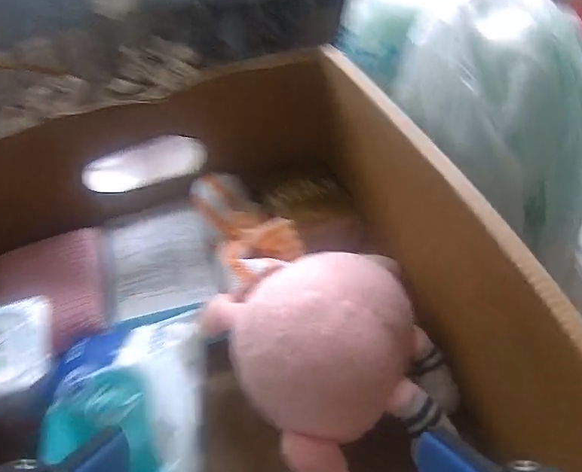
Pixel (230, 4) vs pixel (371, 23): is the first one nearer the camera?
no
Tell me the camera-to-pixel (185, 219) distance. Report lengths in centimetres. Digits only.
38.8
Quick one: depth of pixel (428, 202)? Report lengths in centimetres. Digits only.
25.9
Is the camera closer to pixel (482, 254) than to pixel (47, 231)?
yes
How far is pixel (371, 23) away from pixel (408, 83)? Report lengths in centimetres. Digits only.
7.2
